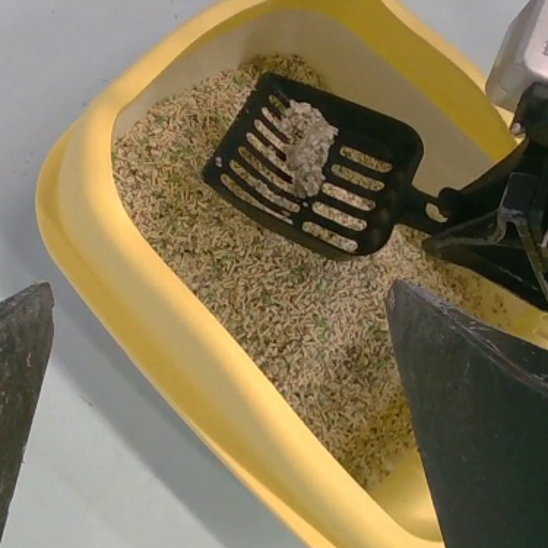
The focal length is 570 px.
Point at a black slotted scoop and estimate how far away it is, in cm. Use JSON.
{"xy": [366, 196], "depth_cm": 34.8}
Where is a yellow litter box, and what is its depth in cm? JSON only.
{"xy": [325, 10], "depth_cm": 38.9}
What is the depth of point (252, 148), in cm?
36.9
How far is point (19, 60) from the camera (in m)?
0.446
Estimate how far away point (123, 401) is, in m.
0.380
